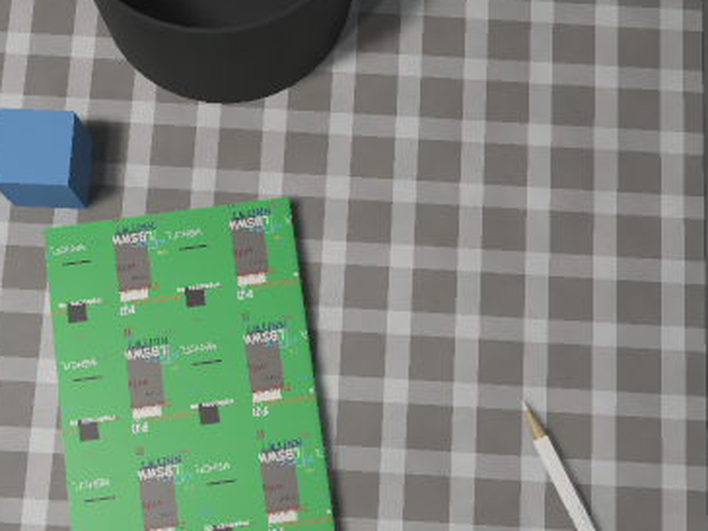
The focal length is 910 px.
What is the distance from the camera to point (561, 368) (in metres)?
0.556

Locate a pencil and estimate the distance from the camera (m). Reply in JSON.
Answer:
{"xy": [566, 489], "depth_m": 0.529}

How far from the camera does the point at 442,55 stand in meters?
0.603

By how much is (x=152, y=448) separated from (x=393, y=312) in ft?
0.548

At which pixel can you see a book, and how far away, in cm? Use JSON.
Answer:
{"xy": [187, 397], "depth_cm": 52.7}

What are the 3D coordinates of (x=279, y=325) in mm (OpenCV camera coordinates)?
(-45, 36, 540)

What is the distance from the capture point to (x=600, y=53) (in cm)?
60.8

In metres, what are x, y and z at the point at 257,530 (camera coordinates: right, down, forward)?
(-0.055, 0.152, 0.511)

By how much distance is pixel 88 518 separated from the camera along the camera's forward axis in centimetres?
50.8

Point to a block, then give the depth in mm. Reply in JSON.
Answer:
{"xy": [41, 158], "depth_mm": 526}

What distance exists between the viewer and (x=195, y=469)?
0.517 m

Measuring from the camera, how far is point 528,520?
0.533 m

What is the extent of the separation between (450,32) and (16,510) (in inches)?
15.90

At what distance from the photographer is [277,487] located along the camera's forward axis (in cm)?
51.7

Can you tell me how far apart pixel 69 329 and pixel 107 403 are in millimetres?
51

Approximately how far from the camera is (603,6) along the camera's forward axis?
2.022ft
